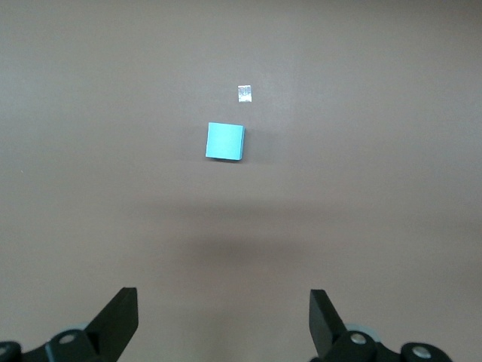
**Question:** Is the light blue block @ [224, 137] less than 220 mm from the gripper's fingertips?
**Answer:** No

